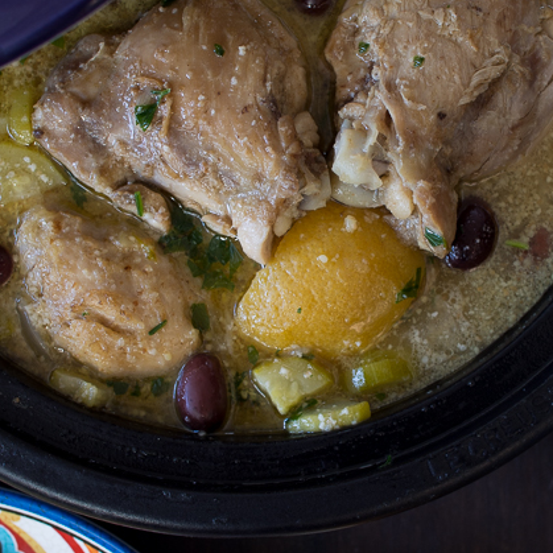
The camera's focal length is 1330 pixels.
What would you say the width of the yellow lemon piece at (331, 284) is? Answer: about 4.8 cm
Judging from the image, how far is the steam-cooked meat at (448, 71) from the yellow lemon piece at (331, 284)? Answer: about 8.0 cm
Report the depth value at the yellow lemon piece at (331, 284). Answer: about 44.0 cm
